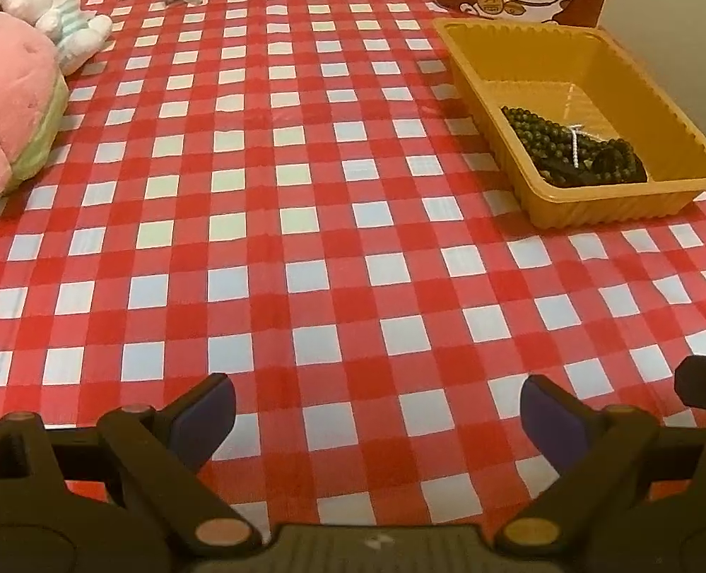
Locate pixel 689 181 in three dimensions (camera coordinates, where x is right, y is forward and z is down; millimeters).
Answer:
(265, 350, -79)

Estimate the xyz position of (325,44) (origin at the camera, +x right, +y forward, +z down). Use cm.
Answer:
(-3.4, 55.7, -27.5)

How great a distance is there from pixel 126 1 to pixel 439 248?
0.598 metres

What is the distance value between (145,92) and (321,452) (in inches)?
15.92

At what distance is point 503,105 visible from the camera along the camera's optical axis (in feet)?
1.629

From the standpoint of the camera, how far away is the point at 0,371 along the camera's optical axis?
0.288m

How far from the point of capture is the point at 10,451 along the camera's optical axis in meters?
0.079

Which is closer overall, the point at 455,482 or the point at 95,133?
the point at 455,482

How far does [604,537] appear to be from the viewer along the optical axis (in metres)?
0.056

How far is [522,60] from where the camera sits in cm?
50.9

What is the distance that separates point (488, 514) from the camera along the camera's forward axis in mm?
255

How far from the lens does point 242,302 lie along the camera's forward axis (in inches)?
13.27

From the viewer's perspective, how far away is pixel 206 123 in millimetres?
456

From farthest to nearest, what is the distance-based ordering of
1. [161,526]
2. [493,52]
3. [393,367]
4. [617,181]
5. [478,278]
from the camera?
1. [493,52]
2. [617,181]
3. [478,278]
4. [393,367]
5. [161,526]

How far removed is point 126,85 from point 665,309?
547mm

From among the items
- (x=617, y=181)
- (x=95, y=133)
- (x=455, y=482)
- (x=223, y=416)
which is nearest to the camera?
(x=223, y=416)

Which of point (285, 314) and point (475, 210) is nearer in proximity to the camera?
point (285, 314)

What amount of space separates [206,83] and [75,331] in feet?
0.993

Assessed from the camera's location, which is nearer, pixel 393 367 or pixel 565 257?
pixel 393 367

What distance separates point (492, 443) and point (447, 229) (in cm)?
16.8

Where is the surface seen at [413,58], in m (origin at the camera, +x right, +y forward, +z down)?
(0.066, 0.545, -0.252)

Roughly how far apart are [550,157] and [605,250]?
8.8 cm

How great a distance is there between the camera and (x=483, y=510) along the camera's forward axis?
257 millimetres
